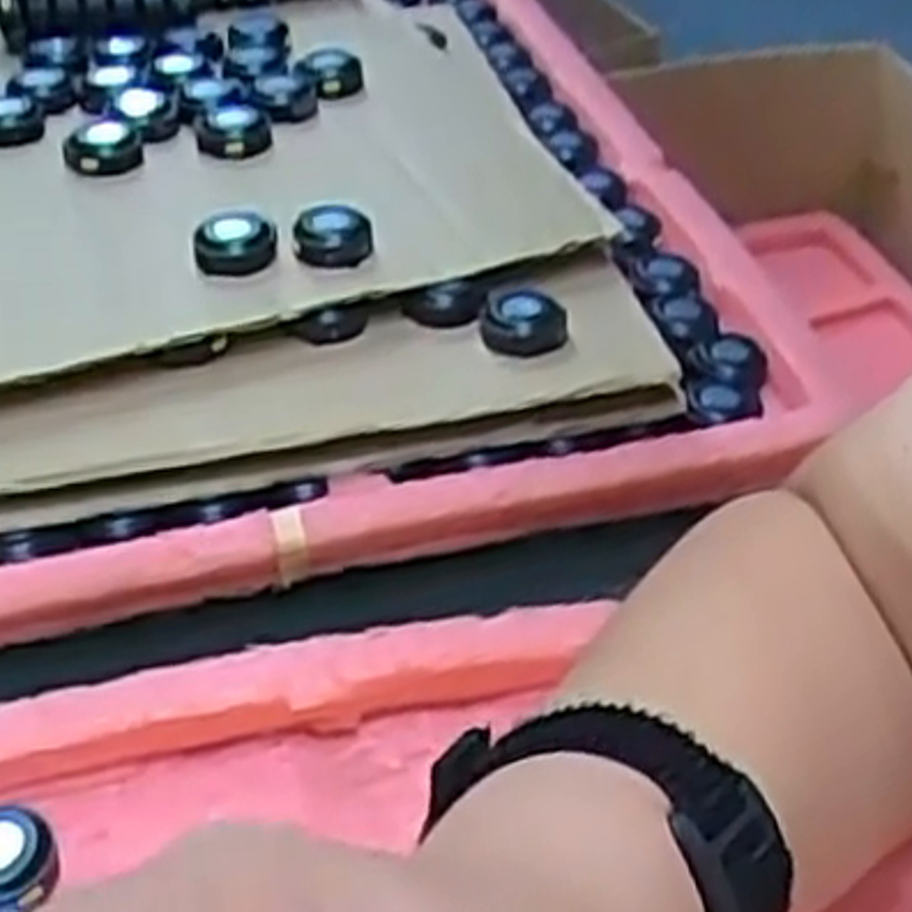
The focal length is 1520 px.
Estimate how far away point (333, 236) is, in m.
0.558
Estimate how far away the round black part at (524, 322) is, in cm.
54.8
